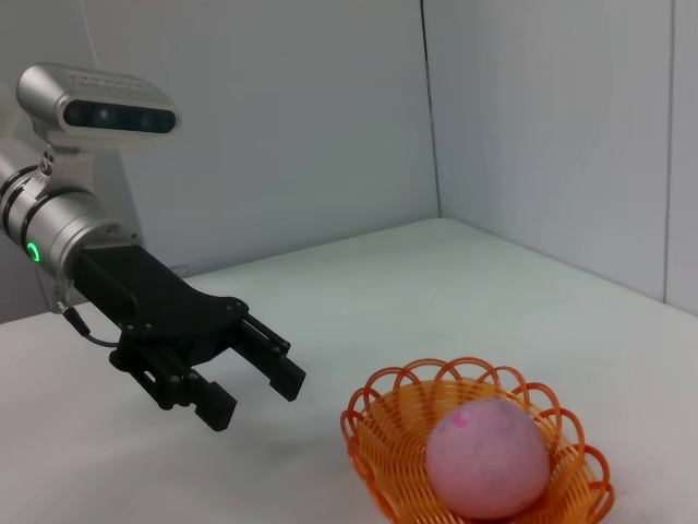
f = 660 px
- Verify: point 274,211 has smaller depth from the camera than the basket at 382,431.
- No
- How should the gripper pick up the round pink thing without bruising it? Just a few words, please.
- Grip its sides gently
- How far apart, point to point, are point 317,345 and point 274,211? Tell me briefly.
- The straight-line distance between point 317,345 and point 274,211 is 11.9 in.
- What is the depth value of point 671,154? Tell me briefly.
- The camera sees point 671,154 at a depth of 21.3 in.
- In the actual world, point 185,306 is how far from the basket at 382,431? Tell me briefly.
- distance from point 185,306 to the basket at 382,431 is roughly 5.8 in
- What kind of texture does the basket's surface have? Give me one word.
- Woven
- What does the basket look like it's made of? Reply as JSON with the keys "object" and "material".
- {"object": "basket", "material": "plastic"}
